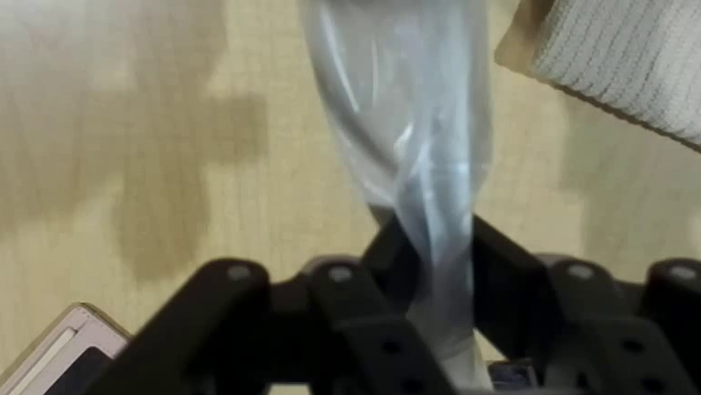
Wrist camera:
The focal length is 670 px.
pixel <557, 63>–the plastic spoon seen at <416, 107> distance (millimetres) ... 146
lens-to-plastic spoon seen at <416, 107> distance (millimetres) ... 148
estimated depth of pixel <557, 63> (millimetres) ... 273
pixel <404, 104> distance to camera (millimetres) ... 149
pixel <16, 263> z distance from camera (millimetres) ... 338
pixel <353, 314> camera range (millimetres) ... 111
